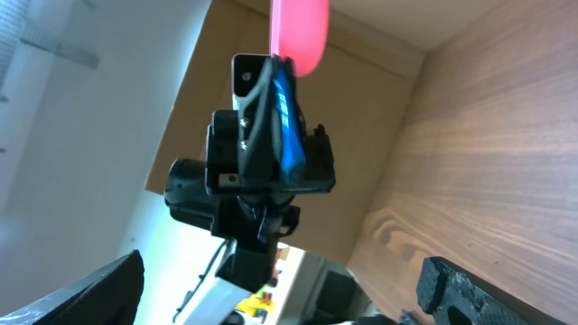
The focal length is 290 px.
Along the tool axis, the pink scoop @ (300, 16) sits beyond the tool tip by 0.131 m.
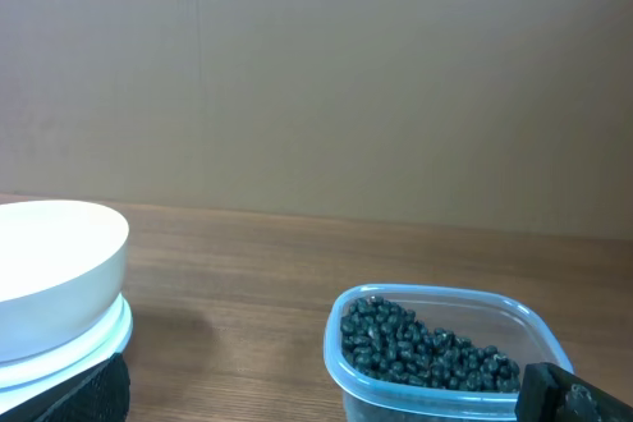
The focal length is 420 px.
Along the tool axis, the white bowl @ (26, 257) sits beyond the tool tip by 0.254 m.
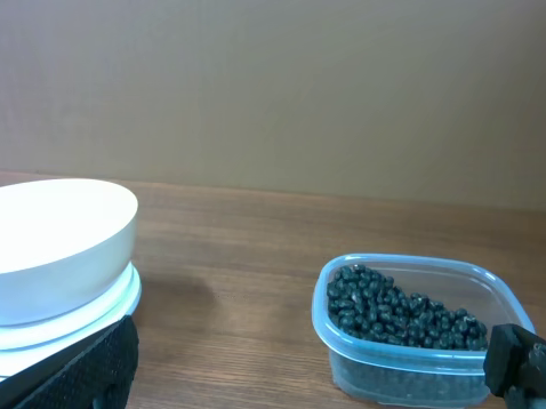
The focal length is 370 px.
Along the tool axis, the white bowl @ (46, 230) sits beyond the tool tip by 0.254 m.
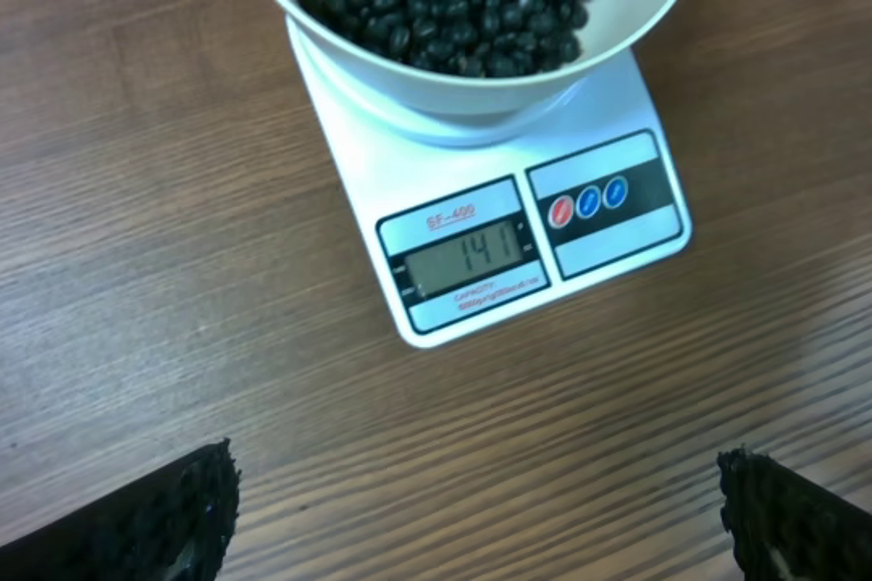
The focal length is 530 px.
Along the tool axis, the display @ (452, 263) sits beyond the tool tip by 0.149 m.
